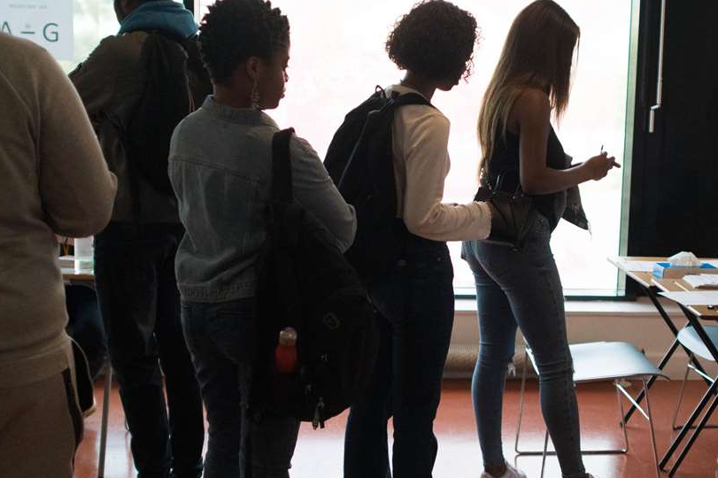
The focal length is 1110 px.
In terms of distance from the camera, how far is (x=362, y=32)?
16.9ft

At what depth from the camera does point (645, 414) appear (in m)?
4.49

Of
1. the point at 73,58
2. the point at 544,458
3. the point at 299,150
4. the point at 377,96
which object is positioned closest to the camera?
the point at 299,150

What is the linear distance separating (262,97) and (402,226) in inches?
21.0

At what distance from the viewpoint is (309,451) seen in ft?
13.3

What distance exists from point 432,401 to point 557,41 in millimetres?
1037

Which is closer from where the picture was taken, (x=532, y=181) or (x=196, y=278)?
(x=196, y=278)

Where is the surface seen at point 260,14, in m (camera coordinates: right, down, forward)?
(-0.19, -0.44, 2.25)

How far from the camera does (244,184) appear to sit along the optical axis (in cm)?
223

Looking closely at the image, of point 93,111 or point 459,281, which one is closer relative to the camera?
point 93,111

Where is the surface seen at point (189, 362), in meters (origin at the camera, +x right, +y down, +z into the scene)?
(-0.49, 0.36, 3.22)

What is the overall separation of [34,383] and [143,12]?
1.45 metres

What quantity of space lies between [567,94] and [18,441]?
1861 millimetres

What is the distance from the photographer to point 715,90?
507 centimetres

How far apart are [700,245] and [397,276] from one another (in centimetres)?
290

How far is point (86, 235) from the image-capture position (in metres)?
1.92

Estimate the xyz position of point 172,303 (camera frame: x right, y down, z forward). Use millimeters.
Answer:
(-530, 184, 3192)

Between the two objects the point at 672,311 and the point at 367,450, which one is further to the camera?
the point at 672,311

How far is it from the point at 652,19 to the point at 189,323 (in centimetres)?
339

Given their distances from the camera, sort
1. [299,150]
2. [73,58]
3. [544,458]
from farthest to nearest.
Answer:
[73,58]
[544,458]
[299,150]

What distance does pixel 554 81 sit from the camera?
10.1 ft

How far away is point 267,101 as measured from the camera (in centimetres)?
230

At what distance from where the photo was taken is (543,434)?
426 cm
